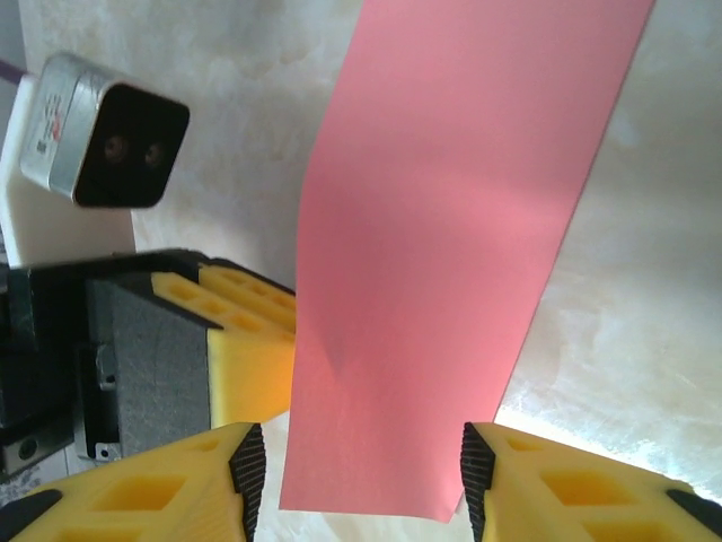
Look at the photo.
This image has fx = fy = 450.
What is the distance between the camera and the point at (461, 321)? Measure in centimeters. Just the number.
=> 16.1
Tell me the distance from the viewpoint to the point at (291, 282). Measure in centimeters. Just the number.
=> 22.7
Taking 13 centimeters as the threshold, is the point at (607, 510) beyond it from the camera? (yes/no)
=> no
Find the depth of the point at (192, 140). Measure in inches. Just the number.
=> 10.8
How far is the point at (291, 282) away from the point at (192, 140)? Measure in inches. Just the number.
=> 4.8
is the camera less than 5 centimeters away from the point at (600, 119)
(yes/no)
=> no
